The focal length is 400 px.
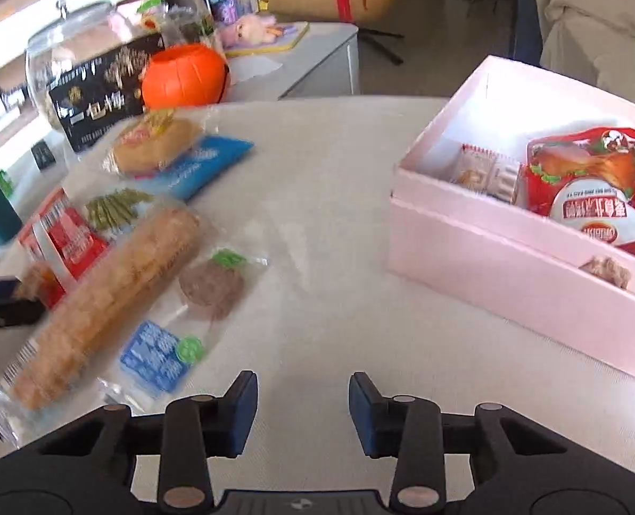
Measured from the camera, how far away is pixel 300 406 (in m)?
0.170

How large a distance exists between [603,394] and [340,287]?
15.2 centimetres

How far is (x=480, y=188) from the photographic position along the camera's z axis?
0.218 m

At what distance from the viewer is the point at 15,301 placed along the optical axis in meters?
0.186

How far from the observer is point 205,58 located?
564 mm

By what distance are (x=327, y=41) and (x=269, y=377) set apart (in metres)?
0.946

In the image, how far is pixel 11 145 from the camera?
1.304m

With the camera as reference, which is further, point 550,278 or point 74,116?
point 74,116

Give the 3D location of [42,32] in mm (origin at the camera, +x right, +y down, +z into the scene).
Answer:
(-553, -480, 571)

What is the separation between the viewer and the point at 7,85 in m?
1.412

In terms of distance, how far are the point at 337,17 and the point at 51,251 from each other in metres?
1.723

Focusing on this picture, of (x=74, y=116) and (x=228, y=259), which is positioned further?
(x=74, y=116)

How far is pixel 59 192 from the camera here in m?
0.290

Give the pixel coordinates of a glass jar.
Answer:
(78, 41)

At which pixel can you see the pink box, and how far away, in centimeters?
(536,275), 15.7 centimeters

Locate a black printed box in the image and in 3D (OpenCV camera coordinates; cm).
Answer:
(105, 89), at (-38.8, -32.2, 61.5)

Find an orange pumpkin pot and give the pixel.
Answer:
(184, 75)

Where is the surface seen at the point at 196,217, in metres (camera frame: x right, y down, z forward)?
(-0.074, -0.025, 0.238)

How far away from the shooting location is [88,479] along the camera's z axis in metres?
0.050

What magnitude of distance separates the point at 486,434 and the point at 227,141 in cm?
29.6

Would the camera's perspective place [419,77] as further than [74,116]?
Yes

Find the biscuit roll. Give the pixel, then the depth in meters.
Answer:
(115, 301), 0.196 meters

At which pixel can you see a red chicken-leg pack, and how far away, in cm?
(600,190), 19.7 cm
